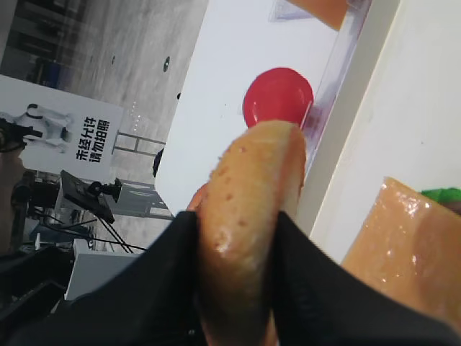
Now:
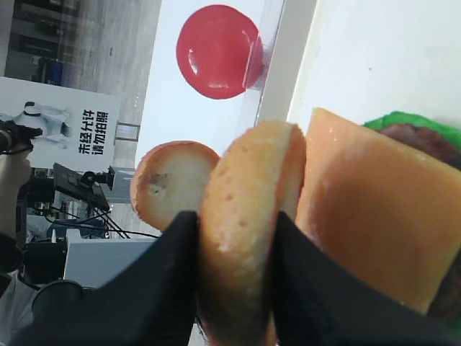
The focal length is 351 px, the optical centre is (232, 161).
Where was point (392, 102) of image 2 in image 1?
[440, 174]
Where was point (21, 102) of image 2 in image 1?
[23, 103]
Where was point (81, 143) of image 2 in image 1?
[80, 149]
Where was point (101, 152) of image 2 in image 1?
[99, 160]
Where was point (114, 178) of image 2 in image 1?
[121, 190]
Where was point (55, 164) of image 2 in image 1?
[63, 172]
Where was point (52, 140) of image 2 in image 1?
[51, 144]
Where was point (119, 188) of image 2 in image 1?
[125, 201]
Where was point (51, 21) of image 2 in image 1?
[53, 23]
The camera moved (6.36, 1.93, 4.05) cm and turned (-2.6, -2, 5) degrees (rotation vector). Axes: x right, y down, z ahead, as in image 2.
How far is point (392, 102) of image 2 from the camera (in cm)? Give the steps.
Match in image 1: (440, 174)
Lens distortion: small
With the camera's turn undone = (440, 174) rotated by (2.6, 2, -5) degrees = (457, 139)
Disparity in x = 457 - 392 = 65 px
Pixels from centre = 457 - 232 = 225 px
Depth = (focal length × move right - pixels from centre × move ahead) / disparity = (351 × 6.36 - 225 × 4.05) / 65 = (2232.36 - 911.25) / 65 = 1321.11 / 65 = 20.3 cm
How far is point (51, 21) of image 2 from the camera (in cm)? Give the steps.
Match in image 1: (53, 23)
Lens distortion: small
With the camera's turn undone = (53, 23) rotated by (2.6, 2, -5) degrees = (53, 23)
Disparity in x = 53 - 51 = 2 px, too small to triangulate
Depth by eye ≈ 664.8 cm
